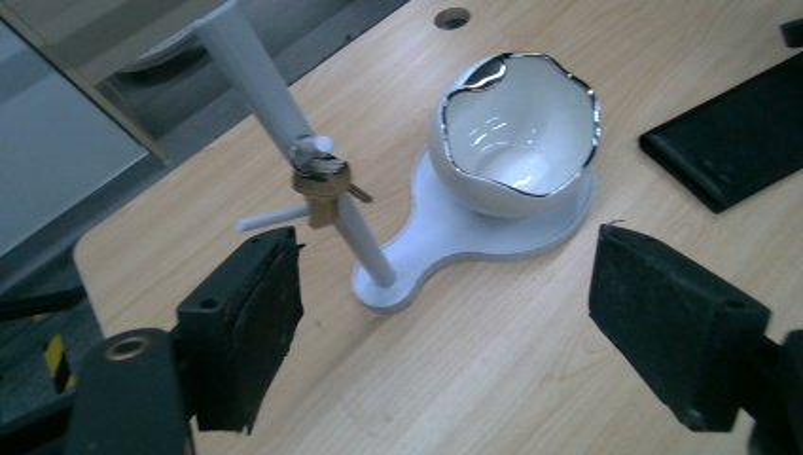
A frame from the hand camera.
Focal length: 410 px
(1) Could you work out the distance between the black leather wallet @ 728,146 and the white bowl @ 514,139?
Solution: Close to 7.1 inches.
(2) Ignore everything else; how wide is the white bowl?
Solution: I'd say 4.7 inches.
